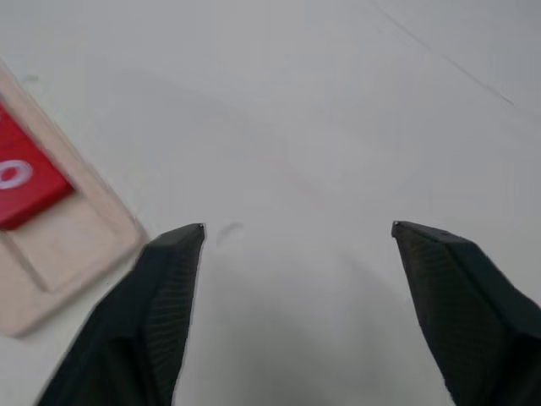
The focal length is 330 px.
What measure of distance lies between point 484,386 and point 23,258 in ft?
0.57

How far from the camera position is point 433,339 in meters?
0.08

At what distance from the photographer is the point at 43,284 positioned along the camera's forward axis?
0.14 m

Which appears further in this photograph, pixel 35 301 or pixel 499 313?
pixel 35 301

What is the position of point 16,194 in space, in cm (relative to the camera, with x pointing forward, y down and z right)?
(15.2, -0.4, -11.5)

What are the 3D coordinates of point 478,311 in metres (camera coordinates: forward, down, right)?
(0.063, 0.021, 0.041)

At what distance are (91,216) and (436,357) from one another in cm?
15.0

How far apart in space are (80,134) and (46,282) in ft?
0.27

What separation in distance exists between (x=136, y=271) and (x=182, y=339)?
2.0 cm

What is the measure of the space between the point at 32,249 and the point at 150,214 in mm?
53

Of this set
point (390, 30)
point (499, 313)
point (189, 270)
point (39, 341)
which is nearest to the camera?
point (499, 313)

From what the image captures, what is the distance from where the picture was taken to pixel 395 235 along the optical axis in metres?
0.10

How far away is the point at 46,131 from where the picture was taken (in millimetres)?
174

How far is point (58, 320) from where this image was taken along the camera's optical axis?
0.459 ft

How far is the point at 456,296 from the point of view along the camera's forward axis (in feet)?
0.23

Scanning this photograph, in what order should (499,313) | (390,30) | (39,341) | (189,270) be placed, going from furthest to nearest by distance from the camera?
(390,30), (39,341), (189,270), (499,313)

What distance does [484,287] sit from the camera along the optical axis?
6.4cm

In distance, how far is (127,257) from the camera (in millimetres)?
153

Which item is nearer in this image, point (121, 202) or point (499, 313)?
point (499, 313)

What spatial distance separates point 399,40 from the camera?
0.868 ft

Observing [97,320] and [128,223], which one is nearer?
[97,320]

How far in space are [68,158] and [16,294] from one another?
0.07 meters

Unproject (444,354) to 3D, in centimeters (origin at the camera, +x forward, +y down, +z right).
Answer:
(7.4, 3.4, 4.0)
